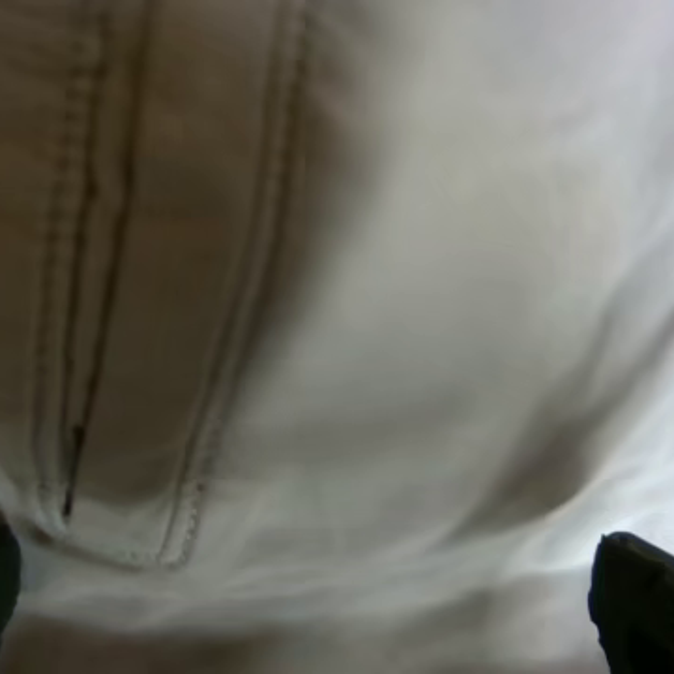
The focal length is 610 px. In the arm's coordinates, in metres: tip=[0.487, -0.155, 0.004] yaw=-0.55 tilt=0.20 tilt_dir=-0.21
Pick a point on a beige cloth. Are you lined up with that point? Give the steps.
Beige cloth: at (345, 298)
Where the gripper would land: (290, 513)
Error right in the image ≈ 0.008 m
Error up in the image ≈ 0.039 m
Image right, in the arm's axes = (cos(yaw), sin(yaw)) = (cos(-0.55), sin(-0.55)) = (0.853, -0.523)
Image up, in the arm's axes = (-sin(yaw), cos(yaw)) = (0.523, 0.853)
Move = error right × image right + error up × image up = 0.008 × (0.853, -0.523) + 0.039 × (0.523, 0.853) = (0.027, 0.029) m
Goal = tip + move = (0.487, -0.155) + (0.027, 0.029) = (0.514, -0.126) m
Length of the move = √(0.027² + 0.029²) = 0.040 m
Lined up (within 0.02 m)? 0.040 ≥ 0.02, so no
